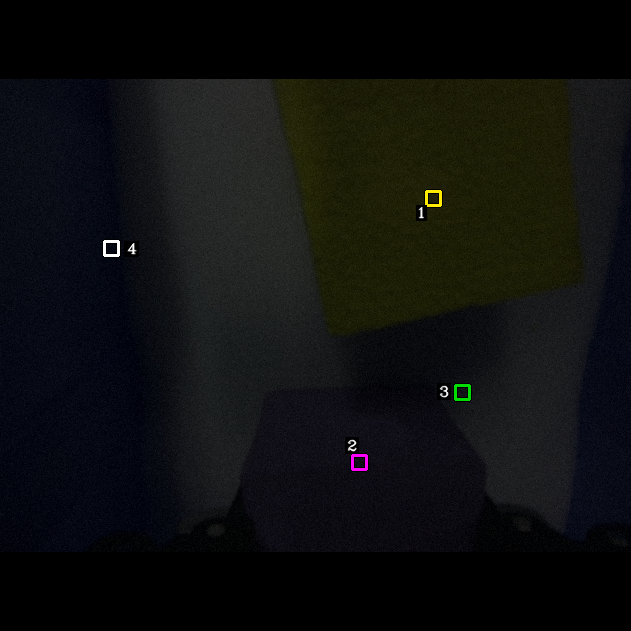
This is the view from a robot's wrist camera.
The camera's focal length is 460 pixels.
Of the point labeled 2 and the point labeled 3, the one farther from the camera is the point labeled 3.
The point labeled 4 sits 0.152 m from the camera.
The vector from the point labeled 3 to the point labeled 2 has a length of 0.076 m.
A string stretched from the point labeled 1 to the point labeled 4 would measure 0.108 m.
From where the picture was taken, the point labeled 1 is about 0.097 m away.
